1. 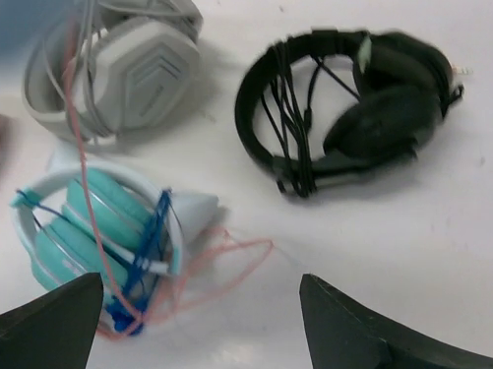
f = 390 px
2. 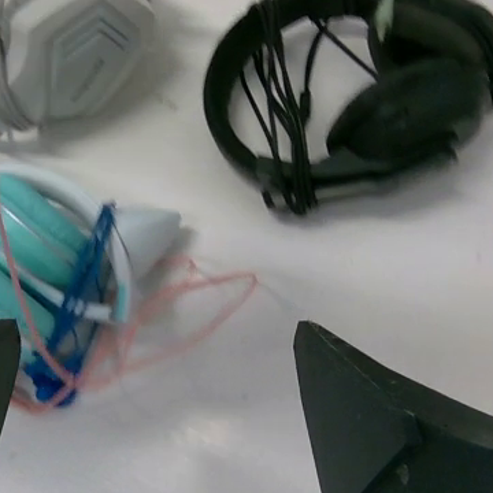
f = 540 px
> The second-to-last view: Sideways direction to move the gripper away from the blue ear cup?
right
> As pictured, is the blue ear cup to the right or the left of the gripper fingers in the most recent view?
left
